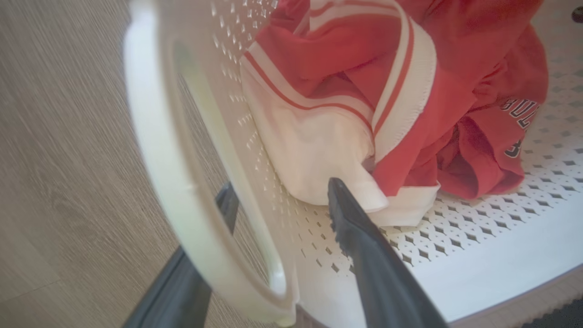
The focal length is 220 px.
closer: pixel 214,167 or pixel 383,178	pixel 383,178
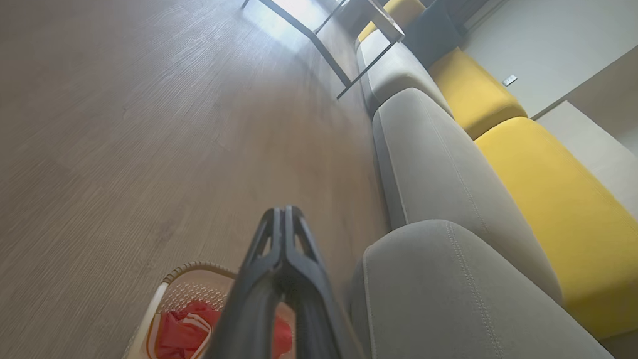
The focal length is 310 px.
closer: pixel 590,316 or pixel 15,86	pixel 15,86
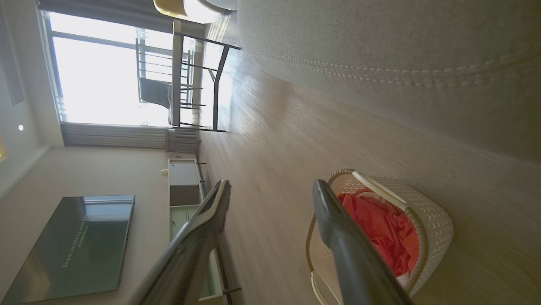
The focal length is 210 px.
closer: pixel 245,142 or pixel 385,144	pixel 385,144
